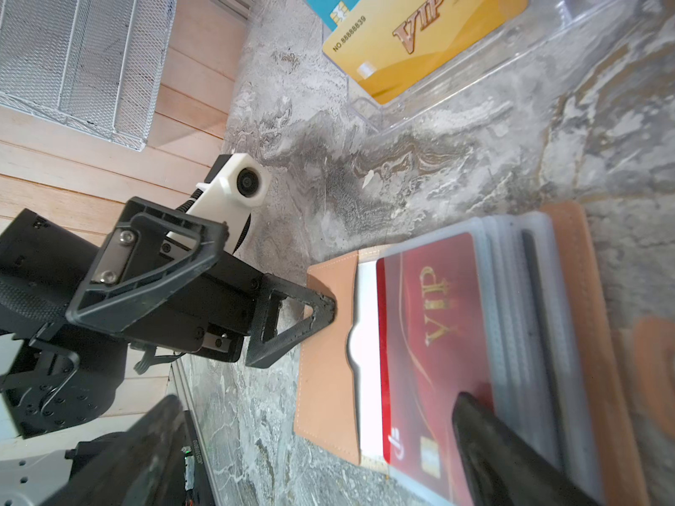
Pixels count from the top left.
In this image, the surface at (14,351) is behind the surface at (575,395) by roughly 8 cm.
In camera coordinates, the surface at (422,318) has a depth of 12 cm.
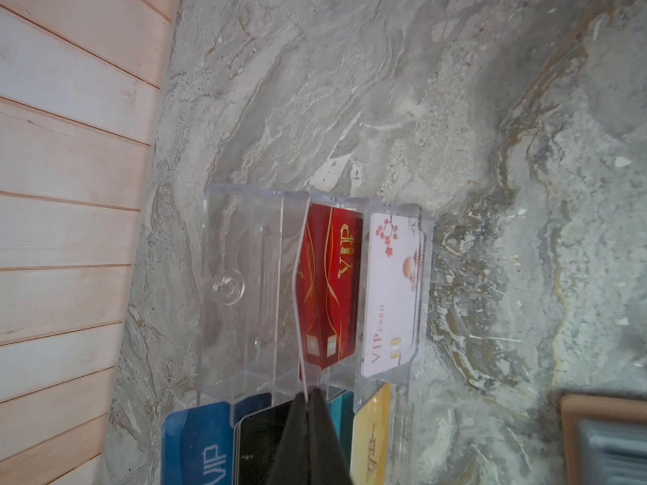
In this image, the surface at (26,34) is behind the surface at (498,106) by roughly 5 cm.
In camera coordinates, the surface at (540,223) has a depth of 16 cm.
